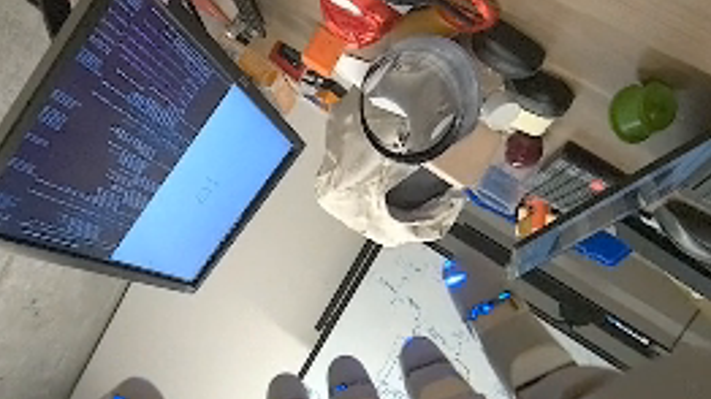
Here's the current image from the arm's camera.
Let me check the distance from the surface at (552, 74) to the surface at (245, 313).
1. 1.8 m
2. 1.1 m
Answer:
1
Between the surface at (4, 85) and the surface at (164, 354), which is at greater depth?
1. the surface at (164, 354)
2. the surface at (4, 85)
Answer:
1
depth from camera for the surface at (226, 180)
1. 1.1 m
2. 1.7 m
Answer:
1
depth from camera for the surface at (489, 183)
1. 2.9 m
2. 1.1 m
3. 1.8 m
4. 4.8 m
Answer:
2
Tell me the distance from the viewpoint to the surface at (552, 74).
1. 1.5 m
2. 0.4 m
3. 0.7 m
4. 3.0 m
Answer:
3
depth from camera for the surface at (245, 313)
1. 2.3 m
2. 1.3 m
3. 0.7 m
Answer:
1
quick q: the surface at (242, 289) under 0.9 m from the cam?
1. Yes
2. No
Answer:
2
